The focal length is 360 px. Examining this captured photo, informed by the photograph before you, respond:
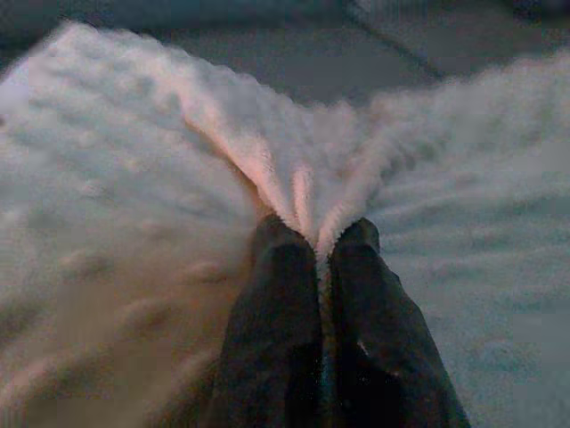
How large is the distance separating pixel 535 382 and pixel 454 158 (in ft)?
0.28

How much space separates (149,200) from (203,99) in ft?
0.16

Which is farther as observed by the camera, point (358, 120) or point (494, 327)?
point (358, 120)

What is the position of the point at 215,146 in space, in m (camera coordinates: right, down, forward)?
(-0.024, -0.022, 0.119)

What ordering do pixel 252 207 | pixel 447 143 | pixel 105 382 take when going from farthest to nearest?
pixel 447 143 → pixel 252 207 → pixel 105 382

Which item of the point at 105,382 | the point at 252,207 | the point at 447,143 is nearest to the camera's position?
the point at 105,382

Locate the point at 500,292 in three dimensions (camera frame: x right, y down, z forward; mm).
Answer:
(53, 20, 90)

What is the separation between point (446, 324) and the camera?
0.08 m

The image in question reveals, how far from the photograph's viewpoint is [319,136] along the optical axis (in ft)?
0.49

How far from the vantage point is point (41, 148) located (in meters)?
0.11

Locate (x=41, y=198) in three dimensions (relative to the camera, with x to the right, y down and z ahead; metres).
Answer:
(-0.062, -0.004, 0.090)

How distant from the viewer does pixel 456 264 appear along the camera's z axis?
98 millimetres

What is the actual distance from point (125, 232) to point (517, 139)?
5.81 inches

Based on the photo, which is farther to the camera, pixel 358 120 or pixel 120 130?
pixel 358 120

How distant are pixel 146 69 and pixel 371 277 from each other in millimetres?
126

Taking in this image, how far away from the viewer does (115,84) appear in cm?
13.7

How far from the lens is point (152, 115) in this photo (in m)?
0.13

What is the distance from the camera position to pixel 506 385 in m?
0.07

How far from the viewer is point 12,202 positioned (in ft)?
0.28

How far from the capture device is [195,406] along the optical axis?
0.06 m

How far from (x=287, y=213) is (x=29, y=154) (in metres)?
0.08

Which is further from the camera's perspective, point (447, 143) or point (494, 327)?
point (447, 143)

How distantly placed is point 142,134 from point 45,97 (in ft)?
0.14
